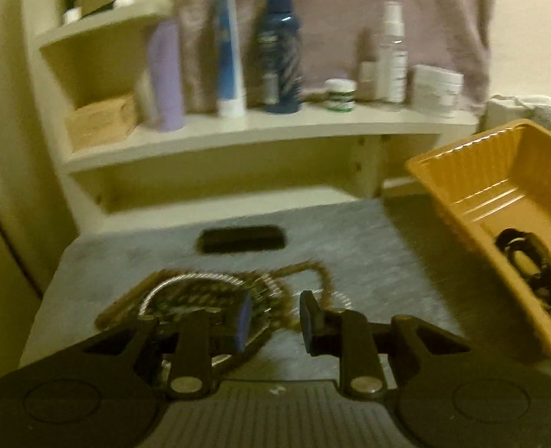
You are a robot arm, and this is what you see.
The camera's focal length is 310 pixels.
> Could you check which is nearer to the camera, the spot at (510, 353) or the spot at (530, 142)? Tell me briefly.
Should be the spot at (510, 353).
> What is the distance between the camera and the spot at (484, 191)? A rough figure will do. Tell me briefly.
The spot at (484, 191) sits about 316mm away.
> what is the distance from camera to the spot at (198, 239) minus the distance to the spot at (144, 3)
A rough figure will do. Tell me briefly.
About 102mm.
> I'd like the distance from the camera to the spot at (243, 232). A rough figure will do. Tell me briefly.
270mm or so.
